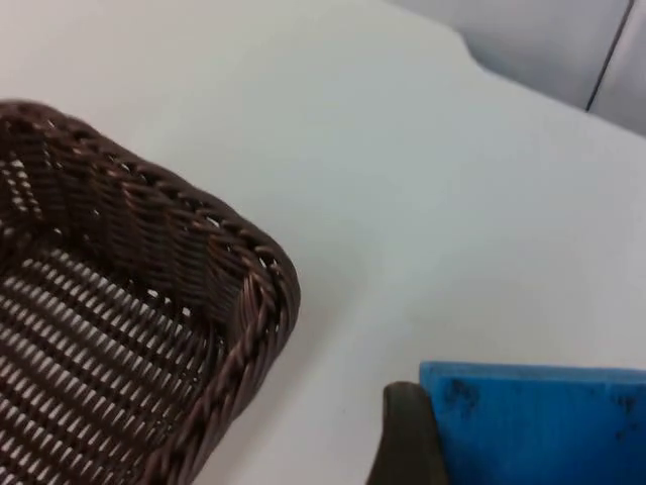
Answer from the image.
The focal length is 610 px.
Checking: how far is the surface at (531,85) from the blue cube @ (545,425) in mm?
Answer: 513 millimetres.
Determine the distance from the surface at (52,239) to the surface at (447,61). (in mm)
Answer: 360 millimetres.
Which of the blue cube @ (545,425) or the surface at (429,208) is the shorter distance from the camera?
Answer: The blue cube @ (545,425).
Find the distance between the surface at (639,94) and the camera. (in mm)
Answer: 498 millimetres.
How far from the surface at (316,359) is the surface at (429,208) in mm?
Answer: 148 millimetres.
